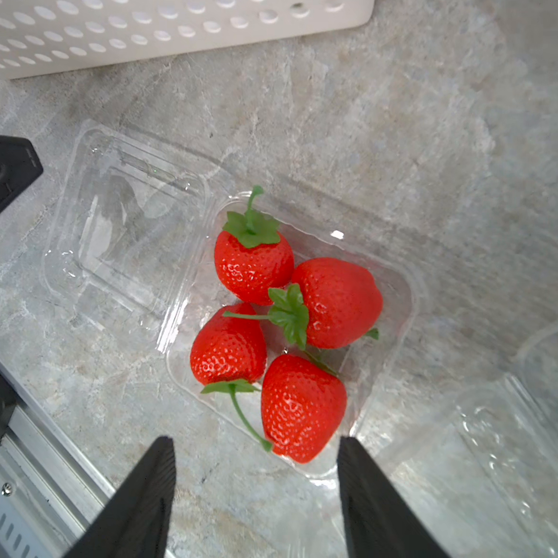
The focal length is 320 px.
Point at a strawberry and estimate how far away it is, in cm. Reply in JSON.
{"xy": [255, 259], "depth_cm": 14.7}
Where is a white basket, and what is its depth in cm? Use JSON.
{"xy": [11, 29], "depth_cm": 17.1}
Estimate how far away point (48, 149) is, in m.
0.233
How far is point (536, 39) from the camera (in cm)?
13.6
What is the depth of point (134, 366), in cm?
21.6
